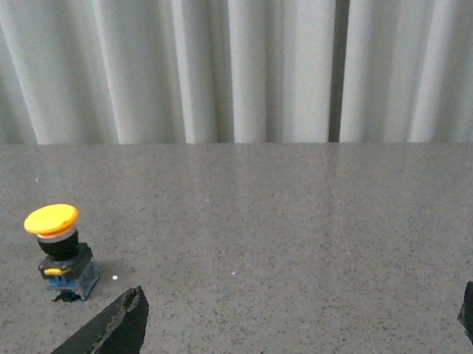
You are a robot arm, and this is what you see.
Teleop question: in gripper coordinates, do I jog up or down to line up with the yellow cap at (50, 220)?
Down.
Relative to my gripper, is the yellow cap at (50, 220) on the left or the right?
Left.
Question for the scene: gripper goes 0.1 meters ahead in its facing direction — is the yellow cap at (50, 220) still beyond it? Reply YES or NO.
YES.
